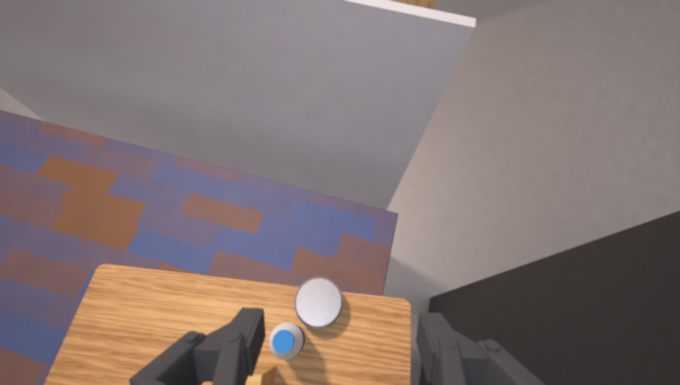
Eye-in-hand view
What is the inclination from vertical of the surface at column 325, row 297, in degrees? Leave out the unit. 90
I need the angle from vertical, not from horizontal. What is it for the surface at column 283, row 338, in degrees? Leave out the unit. 90
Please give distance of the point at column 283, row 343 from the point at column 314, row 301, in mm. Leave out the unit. 104
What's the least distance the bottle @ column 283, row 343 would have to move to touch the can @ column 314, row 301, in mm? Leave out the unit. 8
